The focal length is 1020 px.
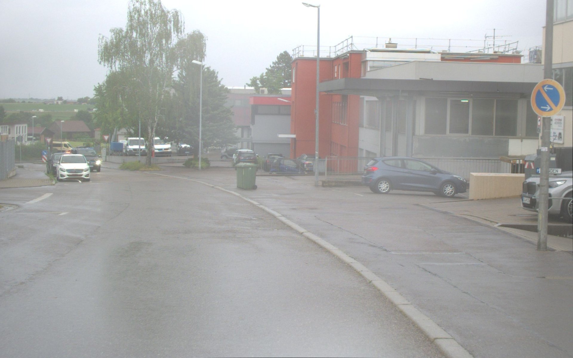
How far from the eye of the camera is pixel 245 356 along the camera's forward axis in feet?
26.2

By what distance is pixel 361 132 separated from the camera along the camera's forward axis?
7496cm

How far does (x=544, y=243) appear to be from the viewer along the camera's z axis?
17.5 meters

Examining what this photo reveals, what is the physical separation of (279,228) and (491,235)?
491 cm

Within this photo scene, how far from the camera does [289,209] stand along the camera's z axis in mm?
27886

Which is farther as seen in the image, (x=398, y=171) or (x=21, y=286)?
(x=398, y=171)

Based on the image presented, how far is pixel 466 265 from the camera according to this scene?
1426cm

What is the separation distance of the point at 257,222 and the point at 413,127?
1308 inches

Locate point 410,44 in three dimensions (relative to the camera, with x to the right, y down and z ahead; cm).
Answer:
(918, -950, 7477)

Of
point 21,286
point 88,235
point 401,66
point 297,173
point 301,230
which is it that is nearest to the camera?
point 21,286

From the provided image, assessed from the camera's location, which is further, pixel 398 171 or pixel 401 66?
pixel 401 66

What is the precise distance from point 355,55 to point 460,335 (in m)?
70.3

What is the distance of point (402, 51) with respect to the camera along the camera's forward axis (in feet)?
245

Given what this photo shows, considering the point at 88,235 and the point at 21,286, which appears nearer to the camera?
the point at 21,286

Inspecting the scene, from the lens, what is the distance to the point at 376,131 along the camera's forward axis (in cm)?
7065

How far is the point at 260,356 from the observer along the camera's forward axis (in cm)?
793

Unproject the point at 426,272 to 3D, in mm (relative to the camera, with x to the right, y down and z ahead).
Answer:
(1859, 1264, 13447)

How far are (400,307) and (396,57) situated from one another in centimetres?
6237

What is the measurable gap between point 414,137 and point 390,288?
44.3 metres

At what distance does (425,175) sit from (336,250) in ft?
74.9

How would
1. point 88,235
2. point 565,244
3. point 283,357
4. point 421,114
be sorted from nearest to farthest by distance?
point 283,357, point 565,244, point 88,235, point 421,114

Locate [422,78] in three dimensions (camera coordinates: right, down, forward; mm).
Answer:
(7208, -5017, 53506)

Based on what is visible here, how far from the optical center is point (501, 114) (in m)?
53.3
